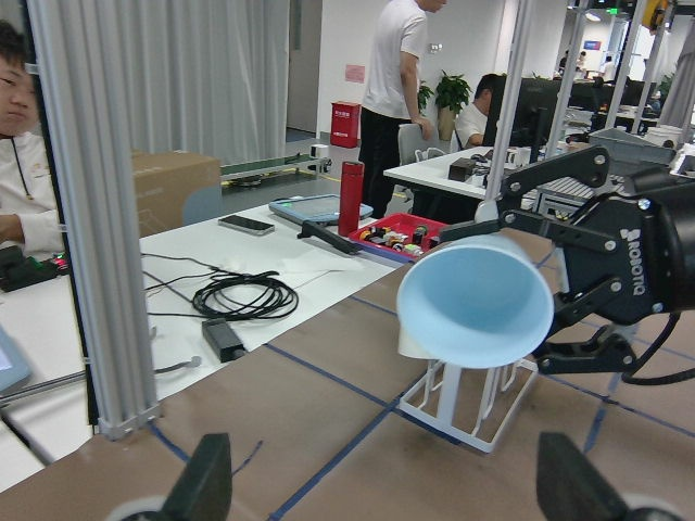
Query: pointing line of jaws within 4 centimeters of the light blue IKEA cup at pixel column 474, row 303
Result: nope
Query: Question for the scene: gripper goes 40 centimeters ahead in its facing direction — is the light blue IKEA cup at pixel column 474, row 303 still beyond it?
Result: nope
